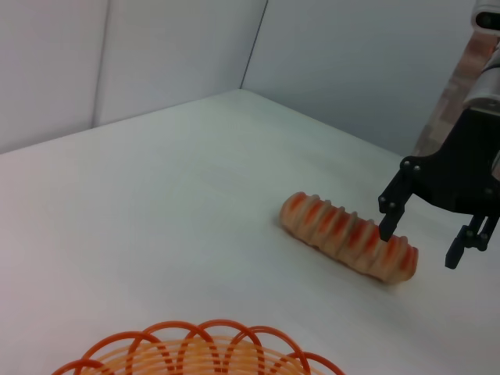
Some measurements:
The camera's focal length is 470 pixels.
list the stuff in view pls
ridged sausage- or bread-like item, orange basket, black gripper, white table
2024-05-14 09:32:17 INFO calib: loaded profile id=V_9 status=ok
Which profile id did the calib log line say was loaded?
The loaded profile id was V_9.
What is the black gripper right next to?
the ridged tan and reddish-brown item
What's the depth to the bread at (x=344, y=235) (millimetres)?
roughly 446 millimeters
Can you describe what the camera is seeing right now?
A white tabletop with pale panels behind it. A ridged, tan and reddish-brown food-like item lies on the table near a black gripper at the right. The looped orange rim of a basket shows at the bottom edge.
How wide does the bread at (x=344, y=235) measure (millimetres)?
roughly 48 millimeters
